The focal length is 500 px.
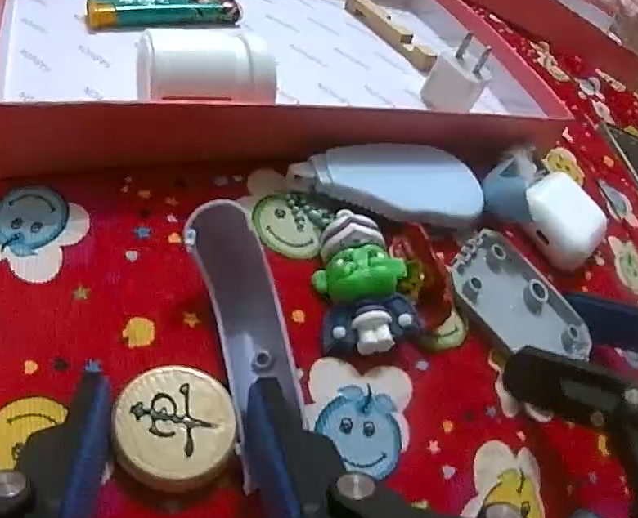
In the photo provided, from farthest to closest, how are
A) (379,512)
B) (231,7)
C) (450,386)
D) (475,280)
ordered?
1. (231,7)
2. (475,280)
3. (450,386)
4. (379,512)

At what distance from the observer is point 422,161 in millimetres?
197

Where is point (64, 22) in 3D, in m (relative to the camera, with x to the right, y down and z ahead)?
(-0.118, -0.120, 0.204)

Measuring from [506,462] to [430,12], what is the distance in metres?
0.300

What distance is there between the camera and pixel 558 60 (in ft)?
1.464

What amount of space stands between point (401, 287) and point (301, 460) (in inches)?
3.16

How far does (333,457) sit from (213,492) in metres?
0.039

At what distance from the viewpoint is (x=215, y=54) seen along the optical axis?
0.495 ft

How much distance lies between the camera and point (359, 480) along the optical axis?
8.2 centimetres

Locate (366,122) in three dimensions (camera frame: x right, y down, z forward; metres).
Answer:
(0.019, -0.050, 0.181)

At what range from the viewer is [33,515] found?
0.062 m

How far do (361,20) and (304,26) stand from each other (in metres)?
0.049

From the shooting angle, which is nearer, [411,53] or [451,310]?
[451,310]

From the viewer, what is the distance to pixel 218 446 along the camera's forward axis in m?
0.110

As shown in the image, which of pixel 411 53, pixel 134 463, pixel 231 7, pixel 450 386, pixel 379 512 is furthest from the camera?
pixel 411 53

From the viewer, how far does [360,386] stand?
0.472 ft

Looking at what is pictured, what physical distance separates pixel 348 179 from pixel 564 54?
0.432 m

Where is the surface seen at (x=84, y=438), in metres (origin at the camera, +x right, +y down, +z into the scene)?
(-0.043, 0.035, 0.084)

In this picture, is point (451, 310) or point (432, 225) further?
point (432, 225)

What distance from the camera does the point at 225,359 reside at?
0.128m

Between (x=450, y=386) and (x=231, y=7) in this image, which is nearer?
(x=450, y=386)

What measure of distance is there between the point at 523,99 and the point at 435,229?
140 mm

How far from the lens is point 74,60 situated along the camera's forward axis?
0.612 feet
